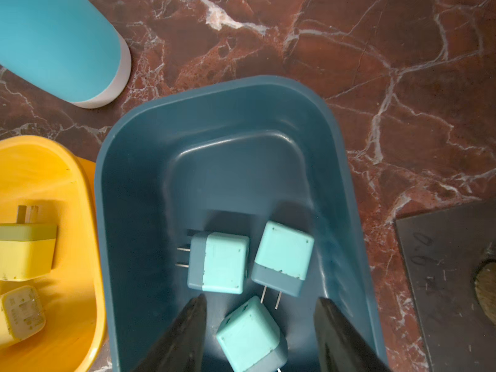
1. Check whether the navy bin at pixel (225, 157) sits less than 0.08 meters away from the jaw tips.
nope
2. I want to touch the yellow plastic tub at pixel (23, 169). How should I move, in my own frame?
left 0.206 meters; up 0.020 meters; forward 0.104 meters
3. distance left right from fingers to the teal plug at pixel (217, 266)?
left 0.034 meters
4. How far forward, along the gripper's axis, is the teal plug at pixel (217, 266) from the tips of the jaws?
~0.060 meters
